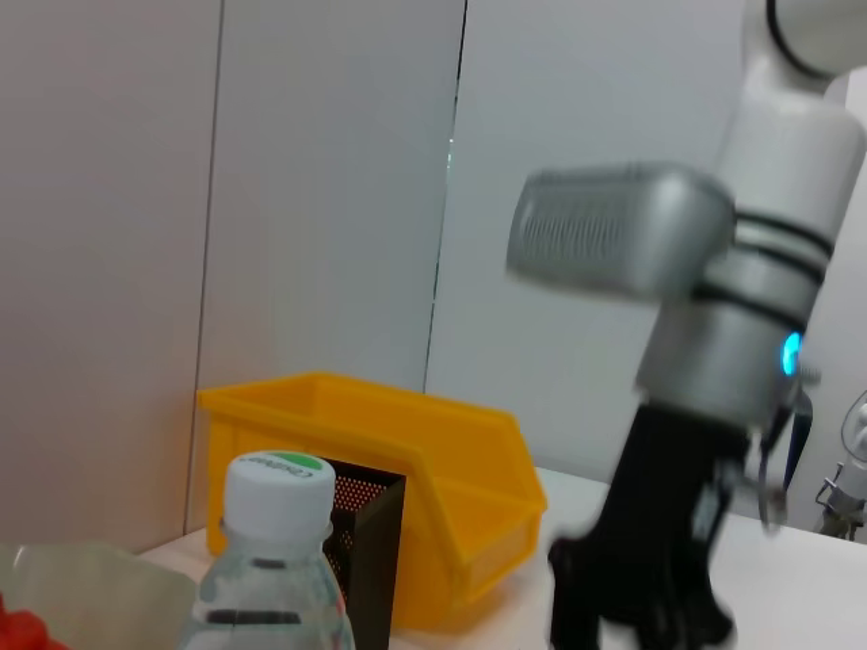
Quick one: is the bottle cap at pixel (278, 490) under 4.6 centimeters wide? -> Yes.
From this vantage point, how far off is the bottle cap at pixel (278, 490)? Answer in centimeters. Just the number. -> 22.9
